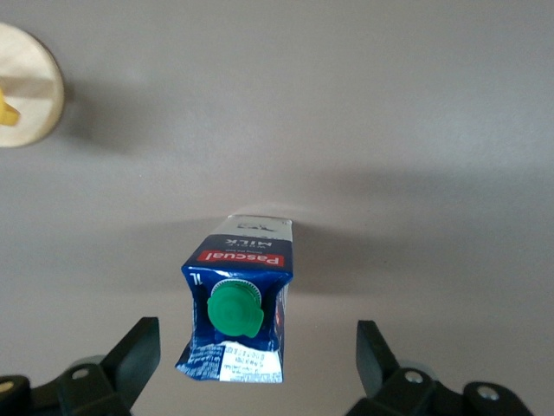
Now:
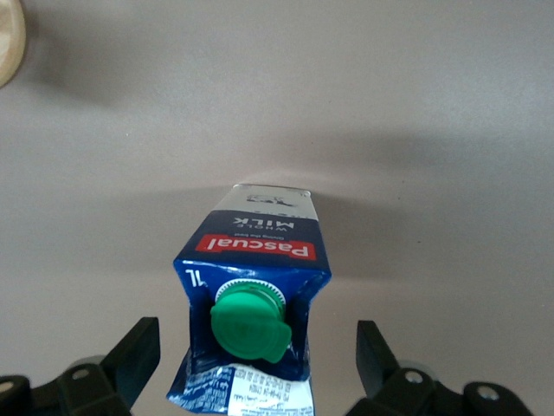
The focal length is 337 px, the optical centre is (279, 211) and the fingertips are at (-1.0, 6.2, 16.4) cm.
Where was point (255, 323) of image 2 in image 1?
[238, 309]
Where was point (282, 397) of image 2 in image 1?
[258, 364]
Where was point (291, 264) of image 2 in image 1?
[265, 269]
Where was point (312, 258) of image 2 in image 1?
[281, 265]
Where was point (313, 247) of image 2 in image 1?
[283, 258]
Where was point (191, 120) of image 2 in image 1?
[193, 164]
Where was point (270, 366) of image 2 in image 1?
[249, 340]
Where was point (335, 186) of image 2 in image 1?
[313, 216]
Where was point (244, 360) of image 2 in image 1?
[231, 336]
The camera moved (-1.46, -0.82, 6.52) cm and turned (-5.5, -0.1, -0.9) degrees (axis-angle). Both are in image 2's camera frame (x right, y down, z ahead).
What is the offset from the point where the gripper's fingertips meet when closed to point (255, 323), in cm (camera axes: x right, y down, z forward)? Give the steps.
Same point in image 1: (238, 309)
Lens distortion: small
With the camera's turn undone = (238, 309) rotated by (5.5, 0.1, 0.9) degrees = (238, 274)
Disparity in y = 274 − 323 = -49 px
Pixels from centre = 274 − 211 = 63 px
Depth = (focal length × move down − pixels from centre × move ahead) ÷ disparity = (337 × (-0.82) − 63 × 6.52) ÷ (-49) = (-276.34 − 410.76) ÷ (-49) = -687.1 ÷ (-49) = 14.0 cm
Right of the camera = (x − centre x) × depth ÷ focal length = (255 − 279) × 14.0 ÷ 337 = -1.0 cm
Down from the camera = (y − centre y) × depth ÷ focal length = (323 − 211) × 14.0 ÷ 337 = 4.7 cm
From the fingertips = (right, down, depth) − fingertips = (-1.0, 4.7, 14.0) − (-1.0, 6.2, 16.4) = (0.0, -1.5, -2.4) cm
Would closing now pinch that exact spot? maybe
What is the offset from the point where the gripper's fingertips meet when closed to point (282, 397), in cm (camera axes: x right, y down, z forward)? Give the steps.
Same point in image 1: (258, 364)
Lens distortion: small
With the camera's turn undone = (258, 364) rotated by (5.5, 0.1, 0.9) degrees = (257, 326)
Disparity in y = 326 − 397 = -71 px
Pixels from centre = 326 − 211 = 115 px
Depth = (focal length × move down − pixels from centre × move ahead) ÷ disparity = (337 × (-0.82) − 115 × 6.52) ÷ (-71) = (-276.34 − 749.8) ÷ (-71) = -1026.14 ÷ (-71) = 14.5 cm
Right of the camera = (x − centre x) × depth ÷ focal length = (282 − 279) × 14.5 ÷ 337 = 0.1 cm
Down from the camera = (y − centre y) × depth ÷ focal length = (397 − 211) × 14.5 ÷ 337 = 8.0 cm
From the fingertips = (right, down, depth) − fingertips = (0.1, 8.0, 14.5) − (-1.0, 6.2, 16.4) = (1.1, 1.8, -1.9) cm
Would closing now pinch that exact spot? maybe
